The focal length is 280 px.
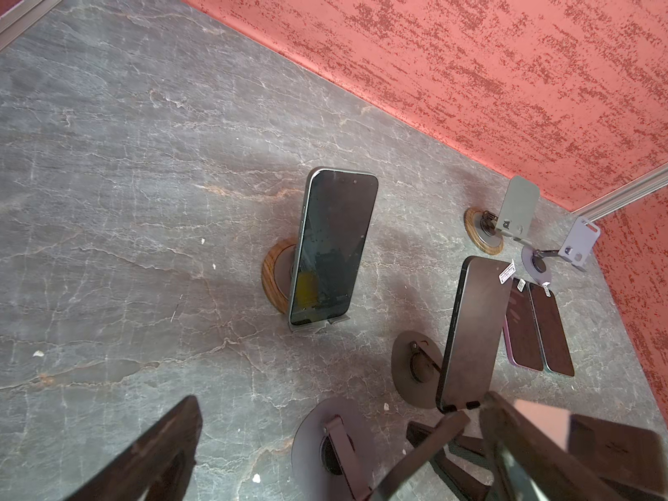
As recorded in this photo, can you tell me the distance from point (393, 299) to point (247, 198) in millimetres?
224

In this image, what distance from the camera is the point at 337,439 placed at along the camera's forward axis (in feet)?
0.852

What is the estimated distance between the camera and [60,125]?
0.290 meters

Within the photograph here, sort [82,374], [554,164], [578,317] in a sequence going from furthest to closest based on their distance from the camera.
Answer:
1. [554,164]
2. [578,317]
3. [82,374]

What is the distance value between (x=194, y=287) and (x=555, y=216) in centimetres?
82.2

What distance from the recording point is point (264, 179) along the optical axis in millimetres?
369

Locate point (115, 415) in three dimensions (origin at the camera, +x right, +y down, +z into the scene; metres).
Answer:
(-0.166, 0.117, 0.220)

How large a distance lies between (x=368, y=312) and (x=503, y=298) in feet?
0.491

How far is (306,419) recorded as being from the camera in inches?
10.72

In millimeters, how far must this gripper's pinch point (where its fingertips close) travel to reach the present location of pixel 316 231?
164

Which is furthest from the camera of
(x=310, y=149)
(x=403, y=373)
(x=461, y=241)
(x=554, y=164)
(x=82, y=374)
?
(x=554, y=164)

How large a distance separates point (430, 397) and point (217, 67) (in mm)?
511

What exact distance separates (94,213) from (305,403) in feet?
0.859

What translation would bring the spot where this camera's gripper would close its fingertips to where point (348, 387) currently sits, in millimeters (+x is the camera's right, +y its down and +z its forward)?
(15, 87, 208)

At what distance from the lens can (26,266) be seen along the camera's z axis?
0.768 ft

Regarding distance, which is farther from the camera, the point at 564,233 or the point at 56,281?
the point at 564,233

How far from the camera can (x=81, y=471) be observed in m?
0.200

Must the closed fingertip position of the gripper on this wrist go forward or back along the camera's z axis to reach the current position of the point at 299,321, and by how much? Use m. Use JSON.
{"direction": "forward", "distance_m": 0.186}

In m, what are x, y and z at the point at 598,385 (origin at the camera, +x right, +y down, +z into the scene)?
(0.473, 0.225, 0.492)

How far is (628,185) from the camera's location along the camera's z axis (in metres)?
0.700

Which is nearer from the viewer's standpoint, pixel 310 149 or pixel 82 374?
pixel 82 374

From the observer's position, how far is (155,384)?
0.237 meters

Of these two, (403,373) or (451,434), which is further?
(403,373)

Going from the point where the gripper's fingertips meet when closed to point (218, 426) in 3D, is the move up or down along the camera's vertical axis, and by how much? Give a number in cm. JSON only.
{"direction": "down", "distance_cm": 8.9}

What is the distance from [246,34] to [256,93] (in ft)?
0.492

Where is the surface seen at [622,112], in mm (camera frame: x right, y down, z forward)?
(579, -259, 548)

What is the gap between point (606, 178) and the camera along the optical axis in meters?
0.692
